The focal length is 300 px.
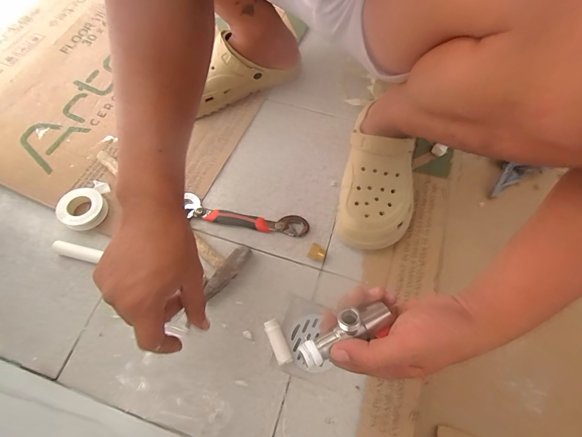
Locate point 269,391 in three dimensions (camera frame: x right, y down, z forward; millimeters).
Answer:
(-28, 233, 408)

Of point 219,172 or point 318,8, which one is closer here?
point 318,8

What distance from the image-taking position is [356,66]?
0.63 m

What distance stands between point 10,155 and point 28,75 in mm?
161

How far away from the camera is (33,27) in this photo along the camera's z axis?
0.62 m

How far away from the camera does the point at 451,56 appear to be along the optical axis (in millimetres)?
206

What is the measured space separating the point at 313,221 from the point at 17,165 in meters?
0.51

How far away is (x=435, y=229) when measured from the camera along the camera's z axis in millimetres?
488

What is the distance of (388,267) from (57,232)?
52.6cm

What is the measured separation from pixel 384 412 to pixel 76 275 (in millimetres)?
483

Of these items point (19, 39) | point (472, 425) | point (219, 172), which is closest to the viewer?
point (472, 425)

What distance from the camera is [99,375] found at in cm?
40.5

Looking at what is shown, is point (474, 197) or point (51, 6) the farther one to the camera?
point (51, 6)

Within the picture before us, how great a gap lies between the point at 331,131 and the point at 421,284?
1.042 feet

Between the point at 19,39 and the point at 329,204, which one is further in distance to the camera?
the point at 19,39

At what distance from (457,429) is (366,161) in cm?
37.5

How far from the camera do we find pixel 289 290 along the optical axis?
460 mm

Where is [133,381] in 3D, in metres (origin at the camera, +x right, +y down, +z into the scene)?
(-0.199, 0.207, 0.383)

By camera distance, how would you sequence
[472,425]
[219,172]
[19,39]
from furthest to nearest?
[19,39] → [219,172] → [472,425]

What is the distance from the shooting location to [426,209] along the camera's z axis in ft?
1.65

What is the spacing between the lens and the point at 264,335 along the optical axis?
43.6 cm

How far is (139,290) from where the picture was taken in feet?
0.80

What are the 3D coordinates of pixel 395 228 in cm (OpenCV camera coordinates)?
(15.6, 1.5, 45.2)
